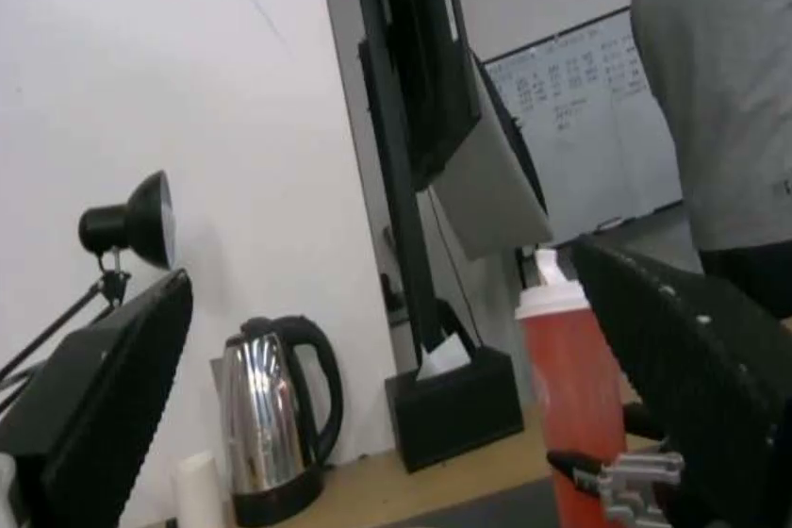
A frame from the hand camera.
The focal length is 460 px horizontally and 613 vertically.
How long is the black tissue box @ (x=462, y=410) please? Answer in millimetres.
The longest side of the black tissue box @ (x=462, y=410) is approximately 206 millimetres.

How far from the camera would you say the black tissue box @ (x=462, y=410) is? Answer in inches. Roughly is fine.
The black tissue box @ (x=462, y=410) has a depth from the camera of 29 inches.

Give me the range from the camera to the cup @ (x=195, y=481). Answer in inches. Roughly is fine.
From where the picture was taken, the cup @ (x=195, y=481) is about 27 inches away.

